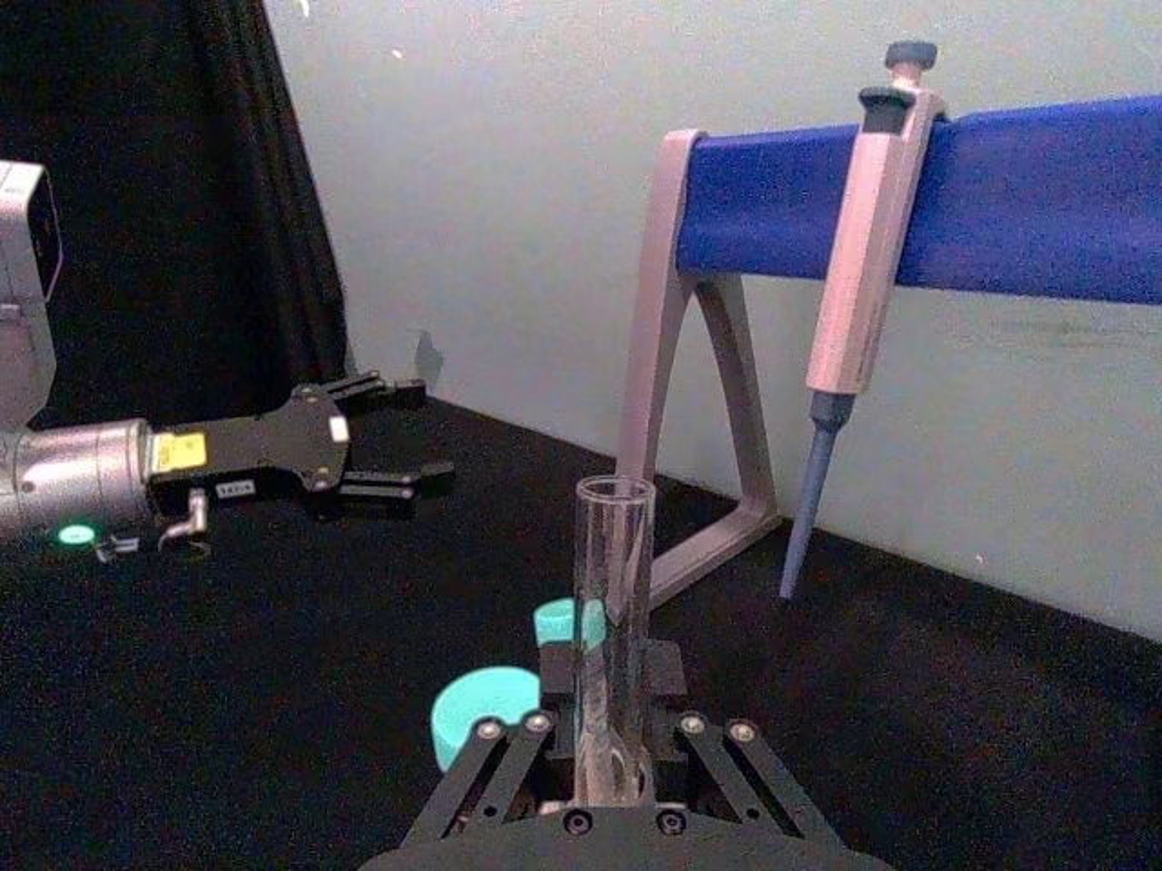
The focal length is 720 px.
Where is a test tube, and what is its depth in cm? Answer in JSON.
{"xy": [610, 752], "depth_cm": 14.1}
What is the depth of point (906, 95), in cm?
26.3
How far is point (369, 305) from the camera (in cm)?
92.8
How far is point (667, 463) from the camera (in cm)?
62.1
